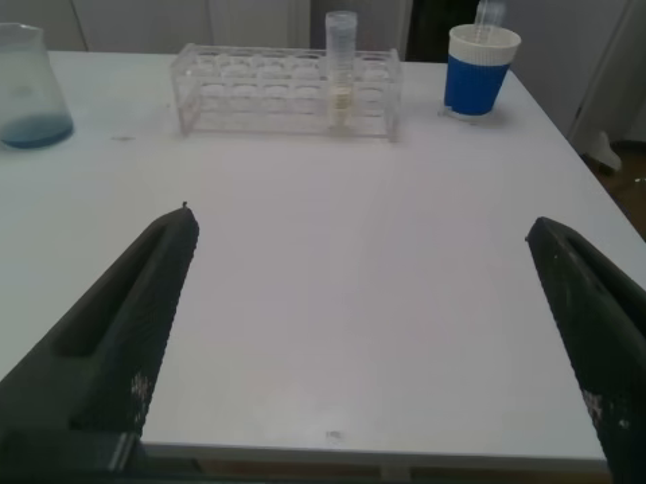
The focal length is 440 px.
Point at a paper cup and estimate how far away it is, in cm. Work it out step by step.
Position in the image: (481, 61)
Endpoints: (448, 70), (505, 75)
Size in the image = sqrt((505 - 448)^2 + (75 - 70)^2) = 57 px
Real size ≈ 6.4 cm
Depth = focal length * real size / size in the image = 440 * 6.4 / 57 = 49.4 cm
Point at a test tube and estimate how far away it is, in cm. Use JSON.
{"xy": [346, 46], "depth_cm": 43.8}
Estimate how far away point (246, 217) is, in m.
0.377
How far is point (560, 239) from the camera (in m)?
0.106
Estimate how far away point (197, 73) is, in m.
0.452
